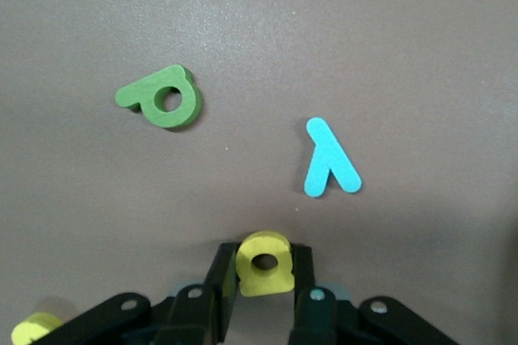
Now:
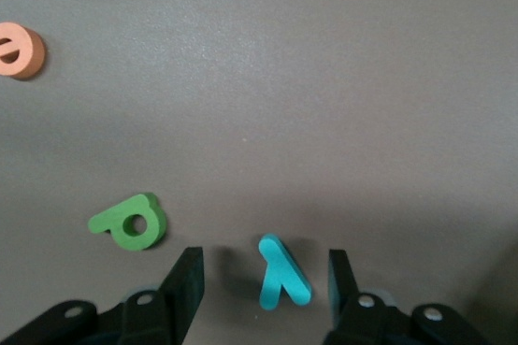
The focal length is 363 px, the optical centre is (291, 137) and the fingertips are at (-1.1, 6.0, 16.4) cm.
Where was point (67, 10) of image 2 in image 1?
out of view
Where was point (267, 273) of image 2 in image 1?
[315, 156]
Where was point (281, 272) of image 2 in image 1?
[330, 154]
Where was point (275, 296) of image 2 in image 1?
[322, 183]
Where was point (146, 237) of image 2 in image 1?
[180, 112]
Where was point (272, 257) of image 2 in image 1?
[320, 138]
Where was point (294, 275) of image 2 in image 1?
[343, 157]
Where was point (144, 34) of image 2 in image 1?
out of view
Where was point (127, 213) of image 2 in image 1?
[160, 85]
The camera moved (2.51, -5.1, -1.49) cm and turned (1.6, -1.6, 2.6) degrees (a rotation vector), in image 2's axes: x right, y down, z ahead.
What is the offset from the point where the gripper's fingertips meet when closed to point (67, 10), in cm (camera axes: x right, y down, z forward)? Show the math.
Same point in image 1: out of view, so can't triangulate
Depth by eye ≈ 17.8 cm
Right of the camera = (x − centre x) × depth ÷ focal length = (67 − 291) × 17.8 ÷ 363 = -11.0 cm
Down from the camera = (y − centre y) × depth ÷ focal length = (10 − 137) × 17.8 ÷ 363 = -6.2 cm
From the fingertips = (right, down, depth) − fingertips = (-11.0, -6.2, 17.8) − (-1.1, 6.0, 16.4) = (-9.9, -12.2, 1.4) cm
If I closed now, would that point be between the fingertips? no
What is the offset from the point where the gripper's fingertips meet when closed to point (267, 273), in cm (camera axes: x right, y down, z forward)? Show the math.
Same point in image 1: (315, 156)
Lens distortion: small
With the camera's turn undone = (315, 156) rotated by (-1.6, 1.6, -2.6) degrees = (326, 165)
Parallax in y = 165 − 273 = -108 px
Pixels from centre = 165 − 137 = 28 px
Depth = (focal length × move down − pixels from centre × move ahead) ÷ parallax = (363 × (-5.1) − 28 × (-1.49)) ÷ (-108) = (-1851.3 − (-41.72)) ÷ (-108) = -1809.58 ÷ (-108) = 16.8 cm
Right of the camera = (x − centre x) × depth ÷ focal length = (267 − 291) × 16.8 ÷ 363 = -1.1 cm
Down from the camera = (y − centre y) × depth ÷ focal length = (273 − 137) × 16.8 ÷ 363 = 6.3 cm
From the fingertips = (right, down, depth) − fingertips = (-1.1, 6.3, 16.8) − (-1.1, 6.0, 16.4) = (0.0, 0.3, 0.4) cm
If I closed now, would that point be between the fingertips? yes
